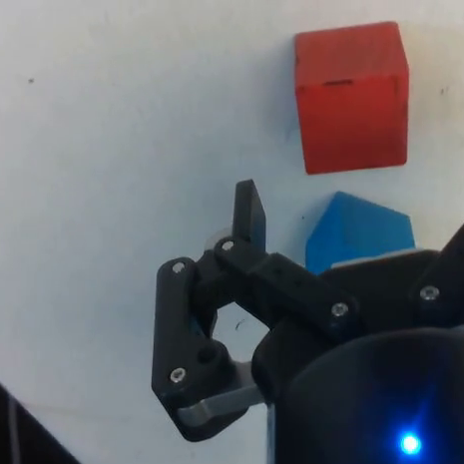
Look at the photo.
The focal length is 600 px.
The real-world distance between the red block located at <351, 95> and the blue block located at <360, 232> is approximately 10.1 cm.
Side to side, the width of the red block located at <351, 95> is about 4.8 cm.
The span of the red block located at <351, 95> along its longest direction is 6.7 cm.
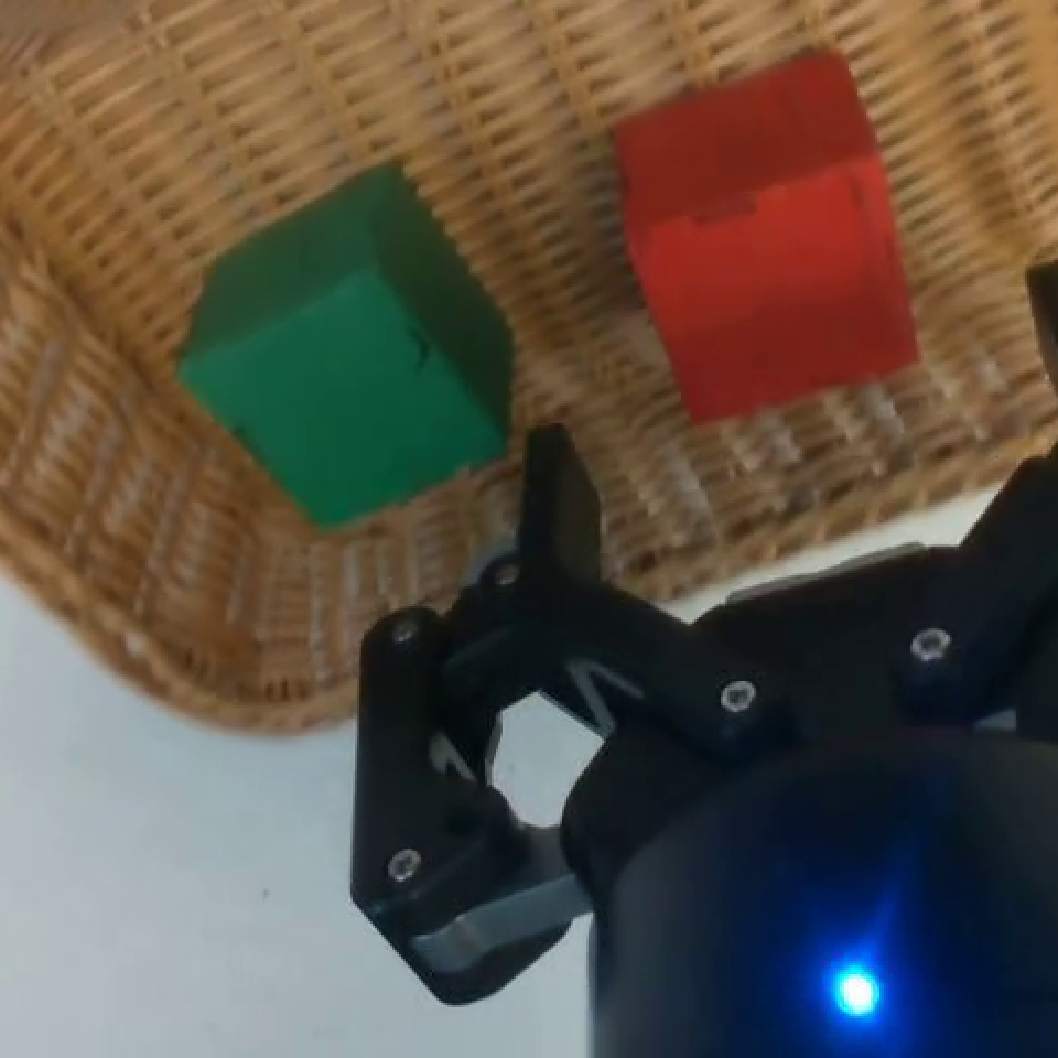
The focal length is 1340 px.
The real-world distance between the green block located at <349, 344> and the red block located at <765, 236> is approximately 8.4 cm.
Side to side, the width of the green block located at <349, 344> is about 6.4 cm.
